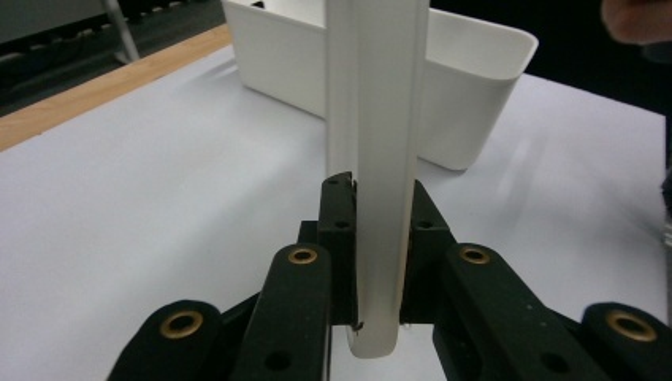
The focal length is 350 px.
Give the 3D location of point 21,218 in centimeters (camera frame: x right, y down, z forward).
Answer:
(-23.4, 2.0, 25.4)

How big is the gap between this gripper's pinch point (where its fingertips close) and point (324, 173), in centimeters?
18.7

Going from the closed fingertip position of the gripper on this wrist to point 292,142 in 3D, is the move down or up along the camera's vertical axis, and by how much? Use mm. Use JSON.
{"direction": "up", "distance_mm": 54}

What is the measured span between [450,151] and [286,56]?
0.172 meters

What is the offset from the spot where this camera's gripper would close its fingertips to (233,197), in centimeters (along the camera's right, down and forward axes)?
(-9.1, -0.2, 16.1)

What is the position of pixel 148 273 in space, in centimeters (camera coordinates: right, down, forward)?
(-12.4, 5.5, 22.6)

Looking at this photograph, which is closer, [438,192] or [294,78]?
[438,192]

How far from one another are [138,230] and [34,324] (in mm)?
77

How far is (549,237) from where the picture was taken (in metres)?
0.259

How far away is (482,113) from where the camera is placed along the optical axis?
0.252 meters

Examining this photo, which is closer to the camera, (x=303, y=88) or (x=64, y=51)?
(x=303, y=88)

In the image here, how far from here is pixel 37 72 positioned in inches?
62.40

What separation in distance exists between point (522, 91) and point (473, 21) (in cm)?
14.7

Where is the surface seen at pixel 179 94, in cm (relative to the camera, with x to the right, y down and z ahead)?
(-17.1, -10.6, 37.5)

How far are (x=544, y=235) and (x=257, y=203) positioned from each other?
0.726 feet

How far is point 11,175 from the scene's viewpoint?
0.931ft

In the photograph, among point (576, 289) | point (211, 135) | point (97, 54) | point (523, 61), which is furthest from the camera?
point (97, 54)

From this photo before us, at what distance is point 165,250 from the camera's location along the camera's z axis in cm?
23.9

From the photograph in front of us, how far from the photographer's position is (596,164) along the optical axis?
12.55 inches

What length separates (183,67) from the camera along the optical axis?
41.5 cm

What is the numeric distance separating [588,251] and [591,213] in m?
0.043

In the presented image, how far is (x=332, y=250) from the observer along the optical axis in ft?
0.265

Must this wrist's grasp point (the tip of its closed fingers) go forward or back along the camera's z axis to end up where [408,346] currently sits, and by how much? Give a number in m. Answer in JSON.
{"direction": "forward", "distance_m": 0.087}

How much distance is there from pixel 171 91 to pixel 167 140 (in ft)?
0.292

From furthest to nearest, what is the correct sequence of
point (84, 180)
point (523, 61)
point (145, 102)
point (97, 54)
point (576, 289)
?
1. point (97, 54)
2. point (145, 102)
3. point (84, 180)
4. point (523, 61)
5. point (576, 289)

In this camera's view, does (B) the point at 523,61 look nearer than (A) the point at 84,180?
Yes

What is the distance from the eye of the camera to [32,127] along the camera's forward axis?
0.359 metres
